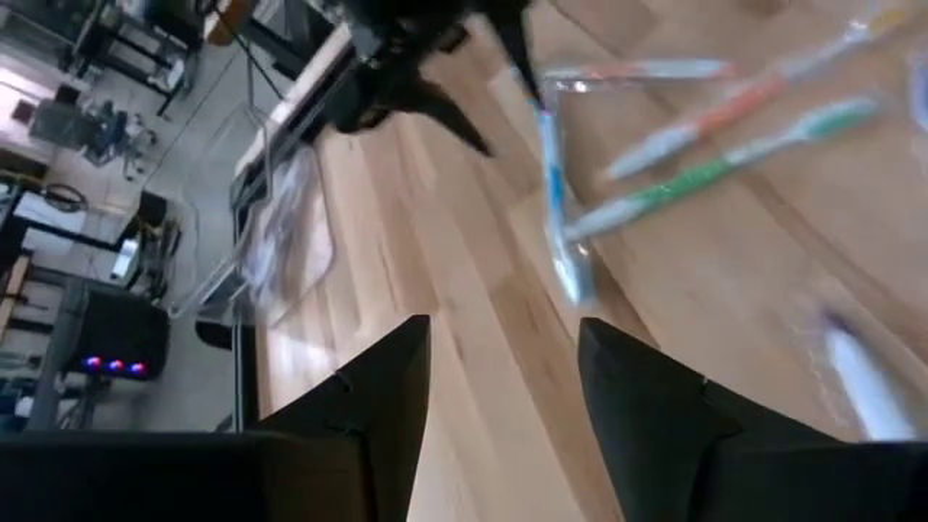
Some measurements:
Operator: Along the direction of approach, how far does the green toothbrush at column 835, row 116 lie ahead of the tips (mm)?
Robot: About 162 mm along the axis.
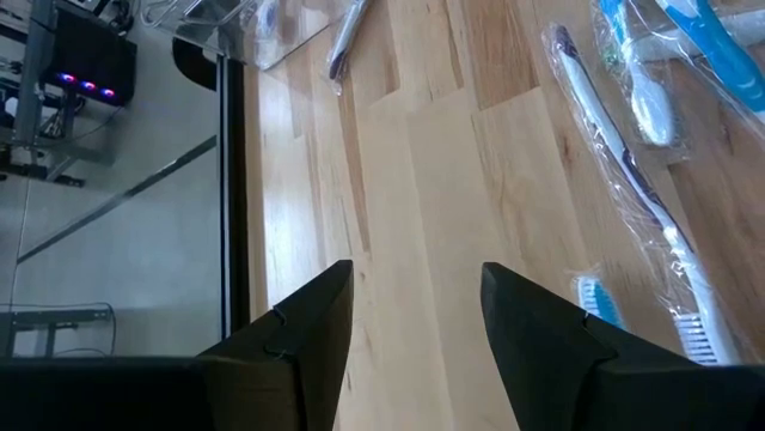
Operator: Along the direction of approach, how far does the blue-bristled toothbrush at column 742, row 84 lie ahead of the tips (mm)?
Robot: About 76 mm along the axis.
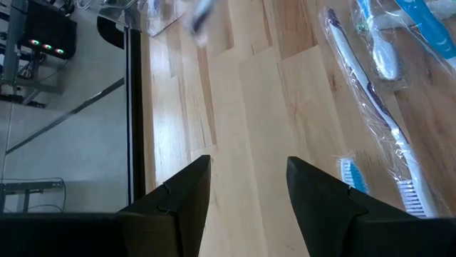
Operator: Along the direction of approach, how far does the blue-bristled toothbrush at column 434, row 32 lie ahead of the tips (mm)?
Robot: About 79 mm along the axis.
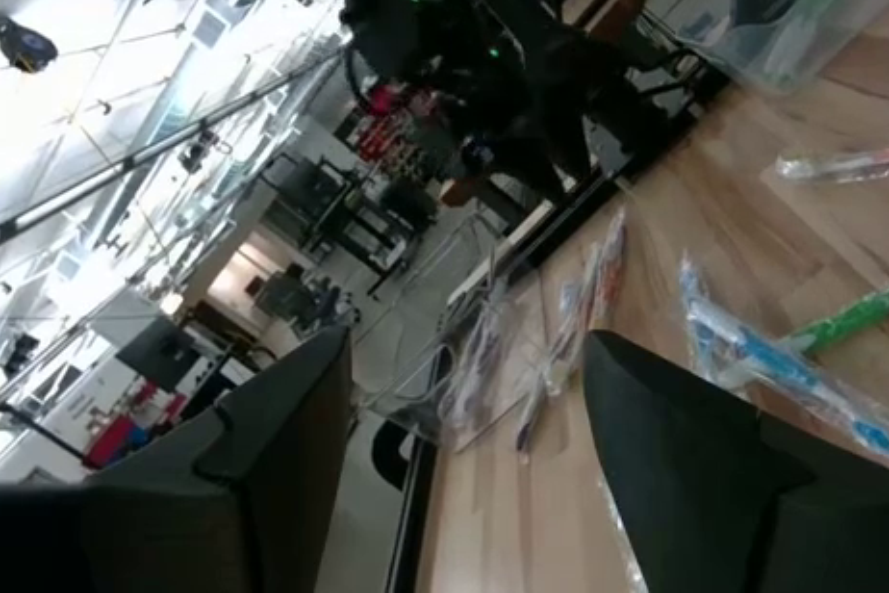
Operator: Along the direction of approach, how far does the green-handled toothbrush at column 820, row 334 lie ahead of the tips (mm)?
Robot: About 207 mm along the axis.
